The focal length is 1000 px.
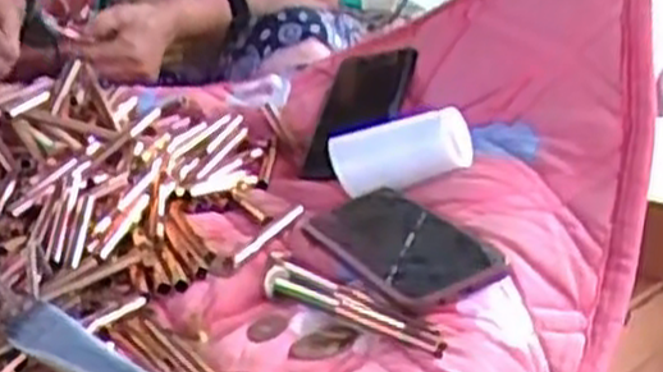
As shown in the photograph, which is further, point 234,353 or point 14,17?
point 14,17

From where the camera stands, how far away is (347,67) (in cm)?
94.5

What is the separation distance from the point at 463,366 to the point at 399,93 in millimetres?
450

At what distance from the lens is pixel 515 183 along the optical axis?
29.09 inches

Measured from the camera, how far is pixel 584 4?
2.745 ft

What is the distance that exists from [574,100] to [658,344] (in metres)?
0.263

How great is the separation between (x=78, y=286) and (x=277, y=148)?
255 millimetres

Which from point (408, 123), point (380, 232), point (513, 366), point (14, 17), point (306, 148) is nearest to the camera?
point (513, 366)

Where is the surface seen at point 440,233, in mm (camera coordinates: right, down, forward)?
(71, 31, 664)

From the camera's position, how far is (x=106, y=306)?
0.664 m

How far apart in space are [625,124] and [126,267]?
1.221 feet

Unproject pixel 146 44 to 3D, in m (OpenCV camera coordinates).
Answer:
(-0.197, -0.151, 1.068)

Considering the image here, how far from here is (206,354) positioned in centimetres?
60.3

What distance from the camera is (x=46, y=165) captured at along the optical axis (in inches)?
31.33

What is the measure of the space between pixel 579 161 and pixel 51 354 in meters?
0.406

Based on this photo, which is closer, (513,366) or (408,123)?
(513,366)

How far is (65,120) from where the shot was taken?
0.821m

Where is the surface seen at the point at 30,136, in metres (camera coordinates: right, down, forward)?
(-0.251, -0.042, 0.823)

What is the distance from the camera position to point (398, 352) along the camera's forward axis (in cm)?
57.0

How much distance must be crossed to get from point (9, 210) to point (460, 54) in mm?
398

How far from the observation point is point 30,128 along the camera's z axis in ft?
2.709

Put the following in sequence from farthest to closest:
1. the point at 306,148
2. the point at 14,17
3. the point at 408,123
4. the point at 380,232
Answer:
the point at 14,17, the point at 306,148, the point at 408,123, the point at 380,232

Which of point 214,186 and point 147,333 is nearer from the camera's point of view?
point 147,333
